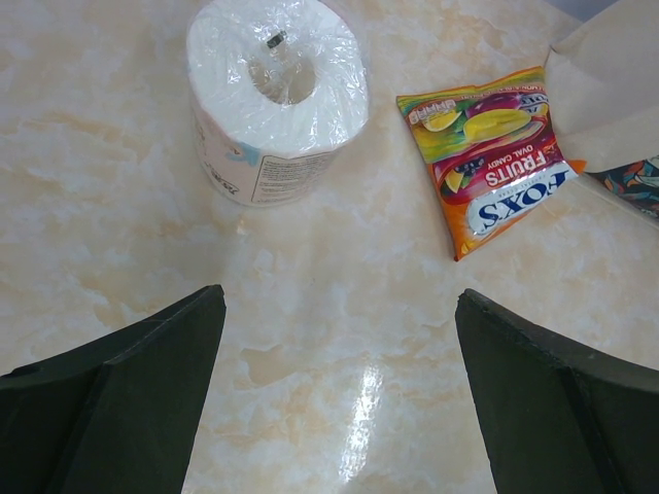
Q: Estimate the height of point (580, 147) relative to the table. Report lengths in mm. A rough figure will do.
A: 47 millimeters
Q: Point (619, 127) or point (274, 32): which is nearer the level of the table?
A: Point (619, 127)
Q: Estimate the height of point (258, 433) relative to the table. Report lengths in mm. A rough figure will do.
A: 0 millimeters
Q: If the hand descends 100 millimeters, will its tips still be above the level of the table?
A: Yes
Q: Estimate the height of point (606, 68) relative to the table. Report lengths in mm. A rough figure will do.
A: 65 millimeters
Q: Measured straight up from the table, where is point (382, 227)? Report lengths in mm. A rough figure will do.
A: 0 millimeters
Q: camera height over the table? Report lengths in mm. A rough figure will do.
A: 314 millimeters
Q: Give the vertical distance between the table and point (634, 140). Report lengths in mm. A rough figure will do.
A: 89 millimeters
